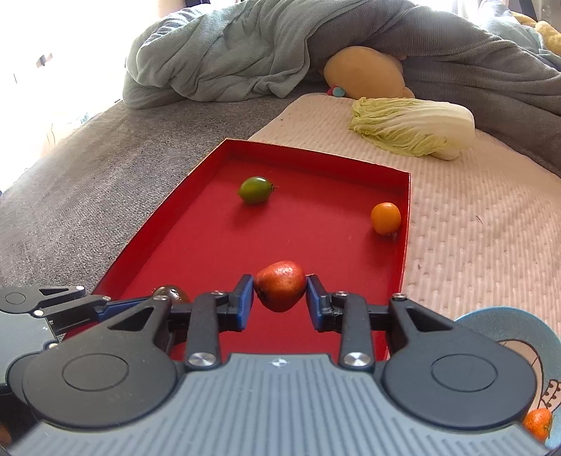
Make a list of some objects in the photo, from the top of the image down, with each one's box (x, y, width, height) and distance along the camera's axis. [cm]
grey blanket: [127, 0, 241, 102], 51.9 cm
tan plush toy: [323, 46, 92, 53], 44.2 cm
green cherry tomato: [238, 176, 37, 28], 28.1 cm
orange cherry tomato: [371, 202, 30, 33], 23.7 cm

